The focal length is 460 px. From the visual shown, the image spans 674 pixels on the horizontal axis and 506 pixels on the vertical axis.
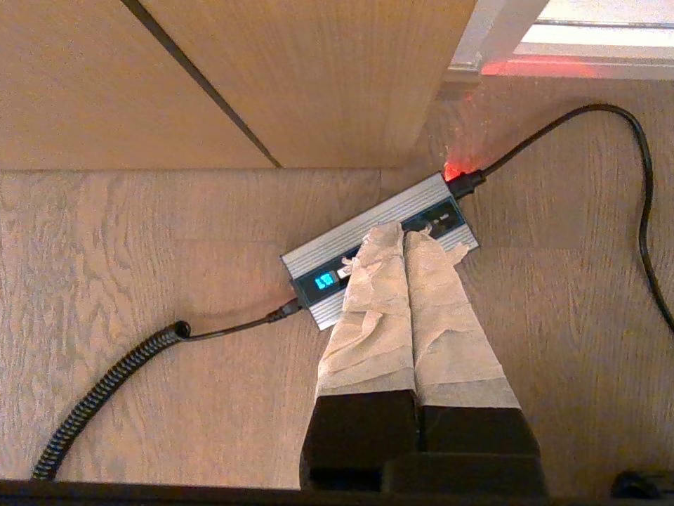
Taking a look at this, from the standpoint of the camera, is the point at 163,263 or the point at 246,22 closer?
the point at 246,22

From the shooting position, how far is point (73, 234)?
613mm

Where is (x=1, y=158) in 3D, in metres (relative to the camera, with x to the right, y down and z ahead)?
(-0.382, -0.108, 0.534)

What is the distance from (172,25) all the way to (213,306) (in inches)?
16.55

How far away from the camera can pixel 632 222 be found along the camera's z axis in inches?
22.77

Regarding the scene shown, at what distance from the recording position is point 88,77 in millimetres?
297

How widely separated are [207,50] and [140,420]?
51.5 cm

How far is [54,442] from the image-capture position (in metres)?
0.58

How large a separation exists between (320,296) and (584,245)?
34.9cm

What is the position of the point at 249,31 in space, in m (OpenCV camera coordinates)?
(-0.045, -0.114, 0.237)

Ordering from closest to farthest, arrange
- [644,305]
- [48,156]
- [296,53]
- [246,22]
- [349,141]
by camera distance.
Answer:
[246,22] → [296,53] → [349,141] → [48,156] → [644,305]

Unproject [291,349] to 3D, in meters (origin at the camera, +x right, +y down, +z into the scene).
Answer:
(-0.059, 0.126, 0.597)

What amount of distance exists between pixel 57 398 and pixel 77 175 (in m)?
0.29

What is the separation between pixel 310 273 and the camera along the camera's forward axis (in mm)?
544

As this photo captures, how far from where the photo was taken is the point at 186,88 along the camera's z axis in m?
0.31

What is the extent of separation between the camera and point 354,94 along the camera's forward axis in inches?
12.73

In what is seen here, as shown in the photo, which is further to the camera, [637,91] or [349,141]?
[637,91]

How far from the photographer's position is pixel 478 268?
587mm

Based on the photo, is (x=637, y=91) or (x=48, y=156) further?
(x=637, y=91)

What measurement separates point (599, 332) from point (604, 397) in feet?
0.28

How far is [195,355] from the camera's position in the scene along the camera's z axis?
0.60m

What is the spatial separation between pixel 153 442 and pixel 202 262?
0.24m

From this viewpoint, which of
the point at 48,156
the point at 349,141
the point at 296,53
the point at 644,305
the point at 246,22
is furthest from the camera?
the point at 644,305
